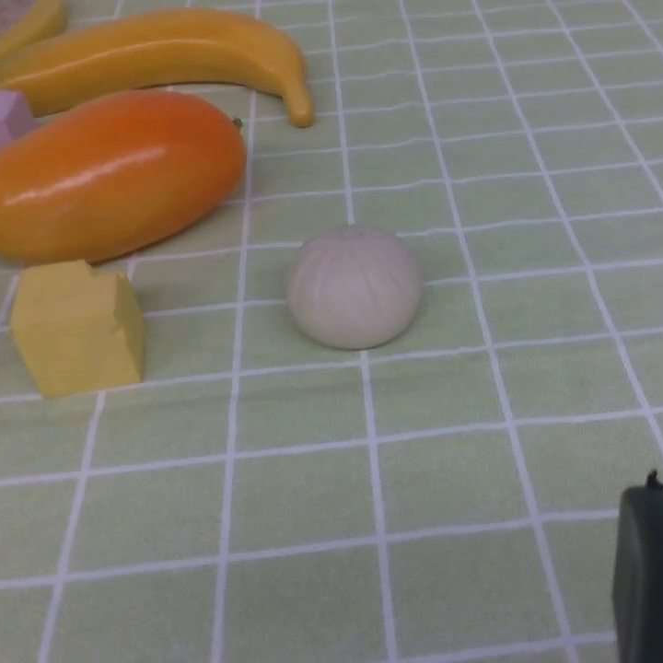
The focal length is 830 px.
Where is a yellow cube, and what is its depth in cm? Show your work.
Pixel: (76, 320)
Opposite edges: (66, 263), (88, 391)
Apparent size = sqrt((88 - 66)^2 + (391 - 263)^2) = 130 px
Real size ≈ 4.8 cm
Distance from the camera = focal length * real size / apparent size = 830 * 4.8 / 130 = 30.6 cm
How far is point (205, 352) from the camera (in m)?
0.326
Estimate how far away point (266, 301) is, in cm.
34.6
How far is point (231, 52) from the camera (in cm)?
47.0
